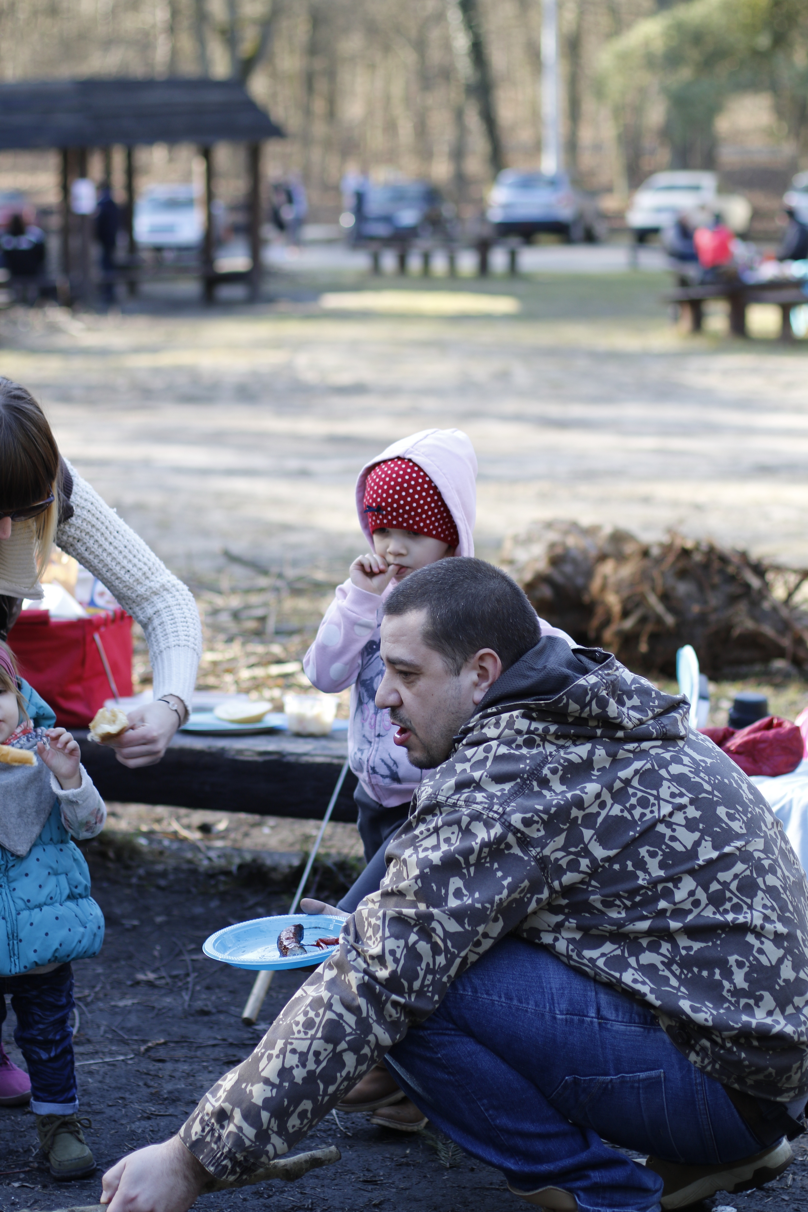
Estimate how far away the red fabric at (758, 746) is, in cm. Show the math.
Edge pixels: (714, 742), (799, 727)
Real size ≈ 18.4 cm
Apparent size = sqrt((799 - 714)^2 + (742 - 727)^2) = 86 px
Focal length ≈ 1390 px
Distance from the camera = focal length * real size / apparent size = 1390 * 18.4 / 86 = 297.4 cm
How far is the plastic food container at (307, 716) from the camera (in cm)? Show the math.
Edge pixels: (283, 702), (338, 702)
Real size ≈ 14.5 cm
Apparent size = 338 - 283 = 55 px
Distance from the camera = focal length * real size / apparent size = 1390 * 14.5 / 55 = 366.5 cm
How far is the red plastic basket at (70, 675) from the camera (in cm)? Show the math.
Edge pixels: (6, 641), (132, 641)
Real size ≈ 30.1 cm
Apparent size = 132 - 6 = 126 px
Distance from the camera = focal length * real size / apparent size = 1390 * 30.1 / 126 = 332.1 cm
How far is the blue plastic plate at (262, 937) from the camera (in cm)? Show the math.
Edge pixels: (204, 943), (339, 935)
Real size ≈ 24.2 cm
Apparent size = sqrt((339 - 204)^2 + (943 - 935)^2) = 135 px
Distance from the camera = focal length * real size / apparent size = 1390 * 24.2 / 135 = 249.2 cm
